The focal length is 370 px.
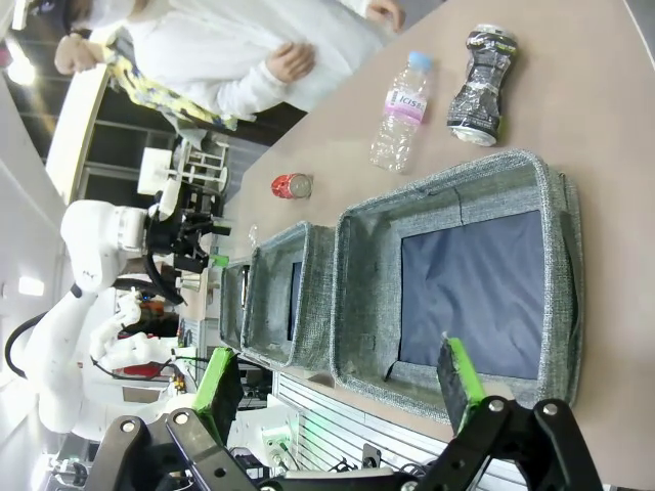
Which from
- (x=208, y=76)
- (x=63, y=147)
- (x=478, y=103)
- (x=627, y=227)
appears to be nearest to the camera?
(x=627, y=227)

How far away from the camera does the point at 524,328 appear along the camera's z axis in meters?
0.313

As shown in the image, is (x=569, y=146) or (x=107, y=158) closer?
(x=569, y=146)

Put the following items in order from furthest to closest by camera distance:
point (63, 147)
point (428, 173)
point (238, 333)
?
1. point (63, 147)
2. point (238, 333)
3. point (428, 173)

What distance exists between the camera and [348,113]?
66.1cm

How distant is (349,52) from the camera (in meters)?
0.762

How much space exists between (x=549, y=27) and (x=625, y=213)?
0.222 meters

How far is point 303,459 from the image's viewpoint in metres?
0.931

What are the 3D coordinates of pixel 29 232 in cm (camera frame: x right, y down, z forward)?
(-327.9, -22.0, 312.5)

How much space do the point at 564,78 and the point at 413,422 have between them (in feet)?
1.425

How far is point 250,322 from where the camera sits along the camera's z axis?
29.55 inches

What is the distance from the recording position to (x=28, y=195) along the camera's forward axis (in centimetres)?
293.5

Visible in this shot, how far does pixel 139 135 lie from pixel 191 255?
18.086 ft

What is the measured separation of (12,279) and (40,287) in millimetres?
1031

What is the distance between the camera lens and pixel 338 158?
26.60 inches

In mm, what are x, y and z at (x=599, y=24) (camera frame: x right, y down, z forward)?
(271, -228, 245)

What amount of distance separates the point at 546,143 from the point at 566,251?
0.400 ft

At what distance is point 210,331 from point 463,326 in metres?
2.341

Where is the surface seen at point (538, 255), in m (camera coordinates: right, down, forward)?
(0.196, 0.002, 0.308)

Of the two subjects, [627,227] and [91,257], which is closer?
[627,227]

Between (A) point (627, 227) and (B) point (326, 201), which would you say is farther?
(B) point (326, 201)

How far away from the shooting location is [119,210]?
0.619 m

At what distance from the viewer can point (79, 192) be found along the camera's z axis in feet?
15.662
